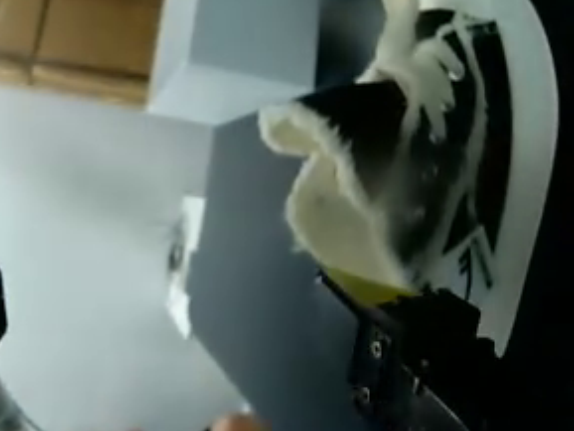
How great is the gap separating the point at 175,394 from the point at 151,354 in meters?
0.23

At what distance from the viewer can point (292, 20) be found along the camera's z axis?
41.9 cm

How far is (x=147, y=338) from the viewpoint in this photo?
5.214ft

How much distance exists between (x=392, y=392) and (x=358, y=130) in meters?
0.10

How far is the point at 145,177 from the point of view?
1511mm

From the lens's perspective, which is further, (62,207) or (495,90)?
(62,207)

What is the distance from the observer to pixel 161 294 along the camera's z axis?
1589 millimetres

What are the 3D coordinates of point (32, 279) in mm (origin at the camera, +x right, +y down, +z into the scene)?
(-925, 279, 1371)

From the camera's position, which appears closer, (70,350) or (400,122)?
(400,122)

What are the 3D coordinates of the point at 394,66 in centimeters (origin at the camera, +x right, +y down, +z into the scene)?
(5.2, -6.4, 18.2)

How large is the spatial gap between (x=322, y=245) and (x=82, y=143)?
1.42 m

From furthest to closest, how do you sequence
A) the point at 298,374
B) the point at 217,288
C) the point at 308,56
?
the point at 217,288 → the point at 308,56 → the point at 298,374

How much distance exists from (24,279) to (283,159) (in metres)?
1.33

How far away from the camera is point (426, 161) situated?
16.6 centimetres

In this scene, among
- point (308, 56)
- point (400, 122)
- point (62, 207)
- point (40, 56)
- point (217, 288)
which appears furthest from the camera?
point (62, 207)

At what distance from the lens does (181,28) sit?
0.64 m

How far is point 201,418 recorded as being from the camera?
1721 mm

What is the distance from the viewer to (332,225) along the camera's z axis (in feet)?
0.76

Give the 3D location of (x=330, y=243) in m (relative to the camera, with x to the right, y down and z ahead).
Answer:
(0.024, 0.015, 0.231)

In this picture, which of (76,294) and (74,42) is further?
(76,294)

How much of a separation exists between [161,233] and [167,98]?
1.07 metres

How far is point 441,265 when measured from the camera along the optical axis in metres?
0.17

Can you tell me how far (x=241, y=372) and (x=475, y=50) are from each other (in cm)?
45.2
